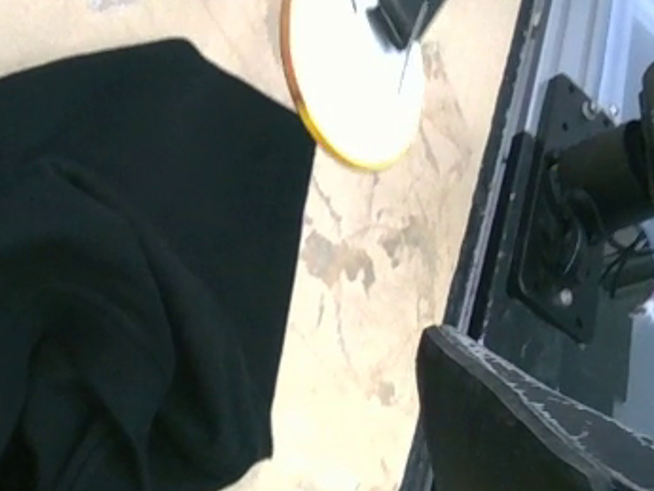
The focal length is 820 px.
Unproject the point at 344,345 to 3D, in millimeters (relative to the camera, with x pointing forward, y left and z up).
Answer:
(415, -7, -50)

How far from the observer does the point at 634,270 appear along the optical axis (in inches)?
23.11

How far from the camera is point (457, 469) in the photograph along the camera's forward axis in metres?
0.124

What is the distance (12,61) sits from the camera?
0.339 m

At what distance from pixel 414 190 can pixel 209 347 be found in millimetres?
223

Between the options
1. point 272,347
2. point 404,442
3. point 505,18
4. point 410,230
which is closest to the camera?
point 272,347

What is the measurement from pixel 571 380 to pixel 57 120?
0.343 m

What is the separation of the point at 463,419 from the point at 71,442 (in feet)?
0.606

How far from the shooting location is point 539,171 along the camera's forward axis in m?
0.556

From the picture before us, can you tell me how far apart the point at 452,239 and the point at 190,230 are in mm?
186

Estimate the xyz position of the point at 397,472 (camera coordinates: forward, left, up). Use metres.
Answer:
(0.413, -0.033, -0.111)

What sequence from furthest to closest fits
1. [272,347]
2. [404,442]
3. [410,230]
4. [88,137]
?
[410,230] → [404,442] → [272,347] → [88,137]

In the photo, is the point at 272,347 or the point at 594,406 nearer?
the point at 272,347

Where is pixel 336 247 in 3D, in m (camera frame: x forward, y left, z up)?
(0.432, -0.004, -0.001)

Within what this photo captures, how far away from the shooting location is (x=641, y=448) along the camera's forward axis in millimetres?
95

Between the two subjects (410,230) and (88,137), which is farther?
(410,230)

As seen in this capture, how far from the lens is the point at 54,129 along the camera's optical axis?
1.092ft

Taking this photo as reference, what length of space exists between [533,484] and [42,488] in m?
0.209

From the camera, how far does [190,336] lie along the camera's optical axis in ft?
0.950

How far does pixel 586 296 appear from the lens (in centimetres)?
54.4

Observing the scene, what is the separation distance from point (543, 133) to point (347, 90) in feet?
1.490

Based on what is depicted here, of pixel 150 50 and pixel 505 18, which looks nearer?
pixel 150 50

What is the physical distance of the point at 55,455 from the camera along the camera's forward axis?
26.4 cm
